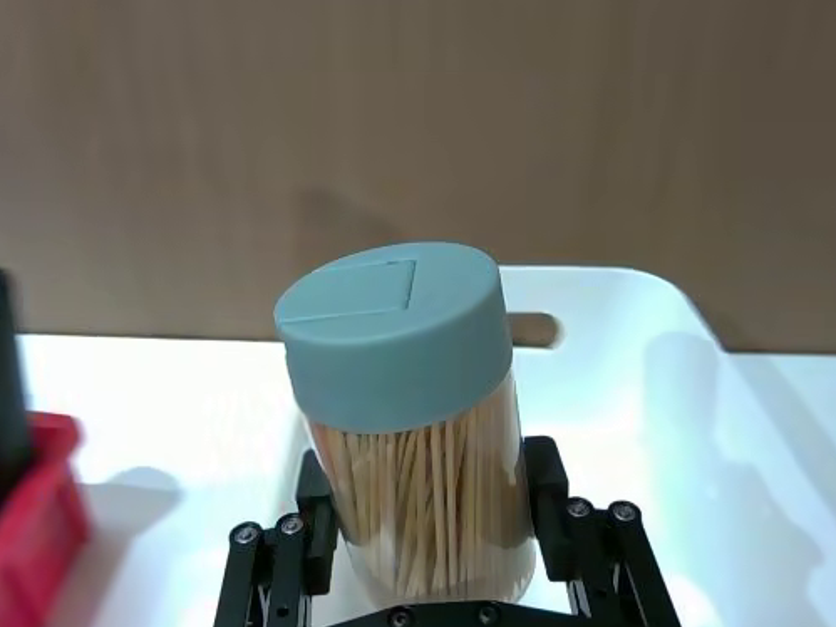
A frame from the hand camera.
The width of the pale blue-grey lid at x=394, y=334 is 4 cm.
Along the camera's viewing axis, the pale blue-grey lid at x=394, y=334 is 11 cm out.
